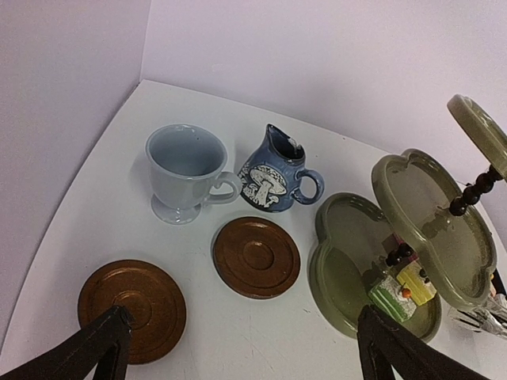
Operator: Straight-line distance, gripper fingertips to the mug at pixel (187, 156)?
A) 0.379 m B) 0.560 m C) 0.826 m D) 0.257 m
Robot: D
